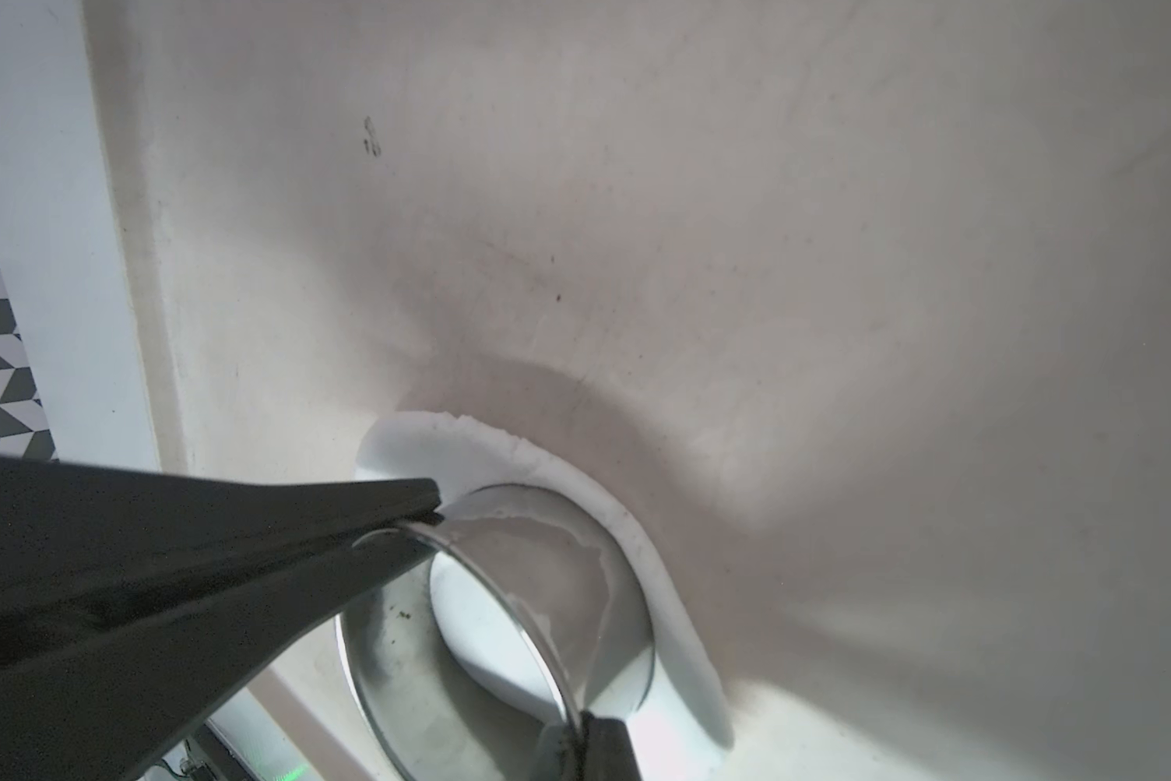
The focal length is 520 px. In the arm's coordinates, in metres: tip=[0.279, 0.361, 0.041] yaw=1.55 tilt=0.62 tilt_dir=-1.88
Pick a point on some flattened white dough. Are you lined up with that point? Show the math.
Flattened white dough: pixel (669, 617)
Spot straight below the gripper: (599, 683)
Gap right in the image ≈ 0.009 m
Gap up in the image ≈ 0.011 m
Image right, in the arm's axes = (cos(yaw), sin(yaw)) = (cos(1.55), sin(1.55)) = (0.021, 1.000)
Image up, in the arm's axes = (-sin(yaw), cos(yaw)) = (-1.000, 0.021)
Move = gap right × image right + gap up × image up = 0.009 × (0.021, 1.000) + 0.011 × (-1.000, 0.021) = (-0.011, 0.009) m
Target = tip + move = (0.279, 0.361) + (-0.011, 0.009) = (0.268, 0.370) m
Distance to move = √((-0.011)² + 0.009²) = 0.014 m
Lined up (within 0.02 m)? 0.014 < 0.02, so yes
